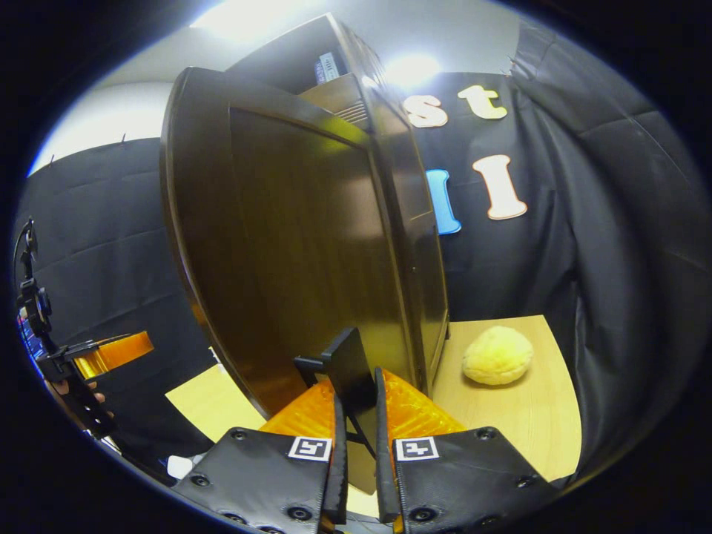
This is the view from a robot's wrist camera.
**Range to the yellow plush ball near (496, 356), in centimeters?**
41.7 centimeters

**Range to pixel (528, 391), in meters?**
0.356 meters

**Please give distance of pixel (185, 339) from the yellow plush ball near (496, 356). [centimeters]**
146.9 centimeters

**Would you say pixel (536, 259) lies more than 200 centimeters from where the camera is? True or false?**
false

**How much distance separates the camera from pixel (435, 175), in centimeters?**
88.8 centimeters

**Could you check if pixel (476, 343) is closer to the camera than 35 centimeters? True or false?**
false

